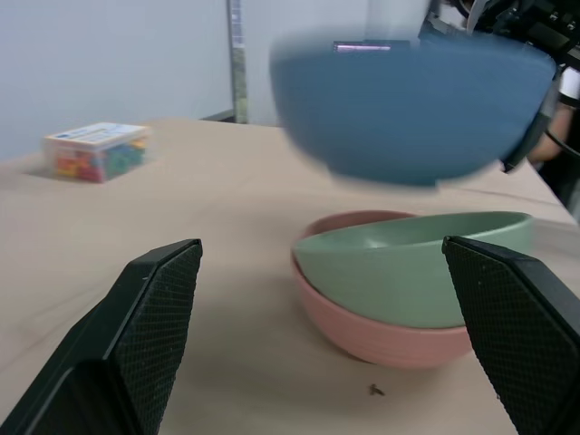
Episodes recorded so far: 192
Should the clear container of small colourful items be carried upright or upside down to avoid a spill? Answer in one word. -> Upright
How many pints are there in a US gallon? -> 8 pints
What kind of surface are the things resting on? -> They are resting on a light beige tabletop.
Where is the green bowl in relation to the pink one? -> The green bowl is tilted and resting inside the pink bowl.
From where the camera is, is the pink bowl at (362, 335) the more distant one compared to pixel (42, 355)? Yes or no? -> No
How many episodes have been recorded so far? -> 192 episodes
